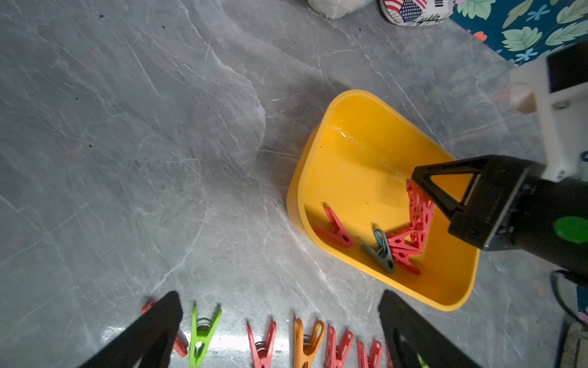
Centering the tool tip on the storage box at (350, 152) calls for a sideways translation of 0.089 metres right.
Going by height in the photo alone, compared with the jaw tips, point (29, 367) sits lower.
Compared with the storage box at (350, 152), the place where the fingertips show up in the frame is lower.
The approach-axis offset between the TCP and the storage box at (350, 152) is 0.204 metres.
